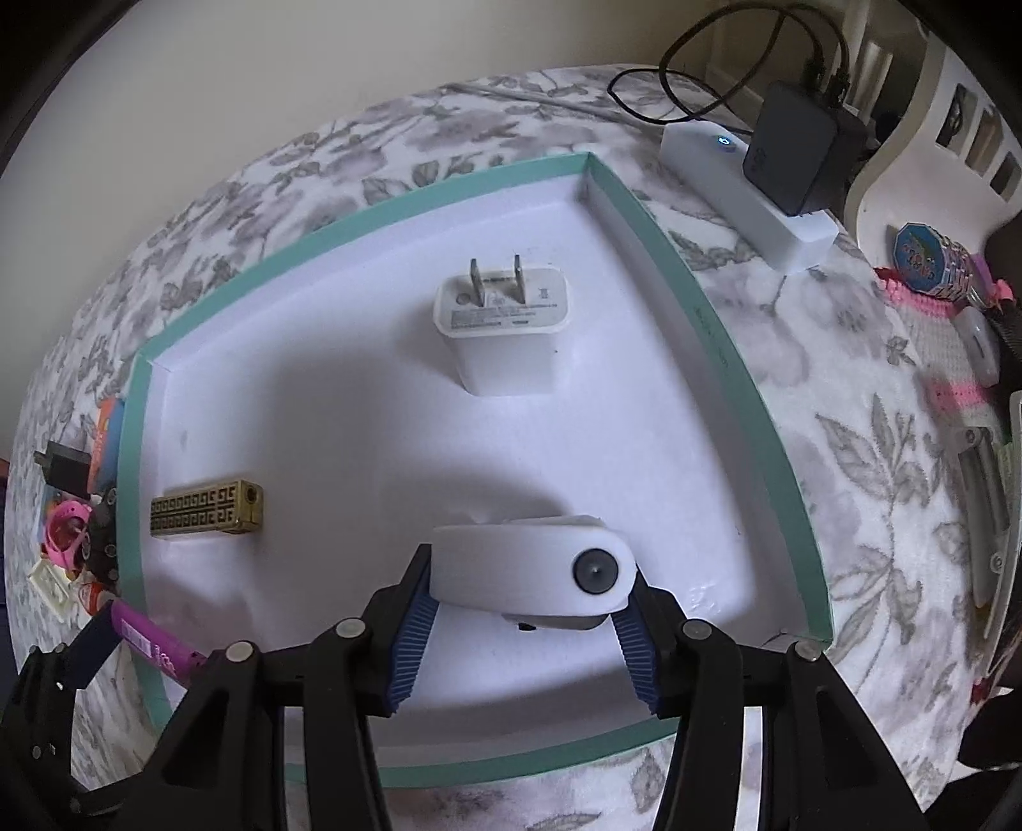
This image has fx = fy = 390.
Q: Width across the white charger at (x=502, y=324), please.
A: 3.8 cm.
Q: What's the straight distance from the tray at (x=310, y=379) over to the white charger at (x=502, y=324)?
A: 10.3 cm.
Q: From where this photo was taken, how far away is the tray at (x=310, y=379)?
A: 15.9 cm.
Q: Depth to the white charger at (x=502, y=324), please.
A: 10.8 cm.
